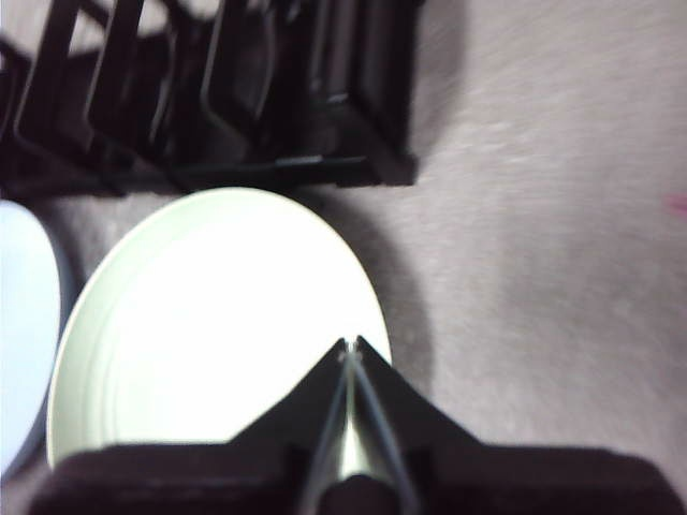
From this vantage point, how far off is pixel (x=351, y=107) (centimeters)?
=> Approx. 17.8 cm.
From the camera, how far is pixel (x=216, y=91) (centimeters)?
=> Approx. 20.8 cm.
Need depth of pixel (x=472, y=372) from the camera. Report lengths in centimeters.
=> Approx. 20.6 cm.
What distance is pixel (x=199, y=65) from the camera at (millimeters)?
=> Approx. 306 mm.
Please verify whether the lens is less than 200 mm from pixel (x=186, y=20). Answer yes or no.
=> No.
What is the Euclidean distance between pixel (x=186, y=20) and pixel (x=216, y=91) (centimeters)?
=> Approx. 12.0 cm.
